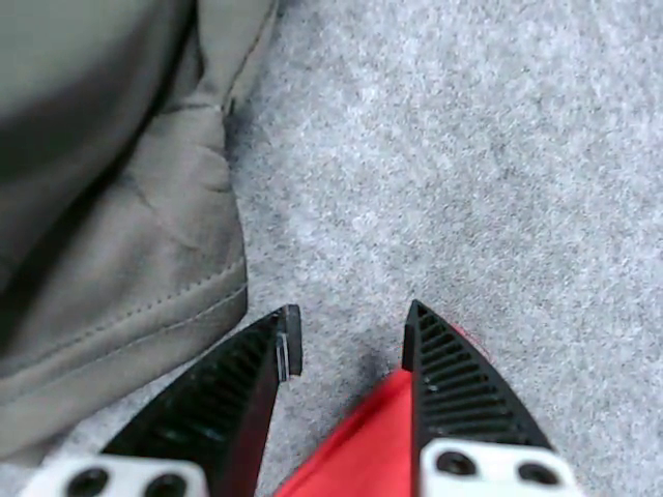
is the spot at (135, 450) nearer to camera compared to the spot at (501, 83)
Yep
is the spot at (464, 187) nearer to camera compared to the spot at (599, 388)
Yep
is the spot at (320, 243) nearer to camera compared to the spot at (52, 375)
Nope
I'd like the distance from the camera to the spot at (639, 46).
0.16 meters
How far is the spot at (501, 83) to the spot at (320, 243)?
0.08 meters
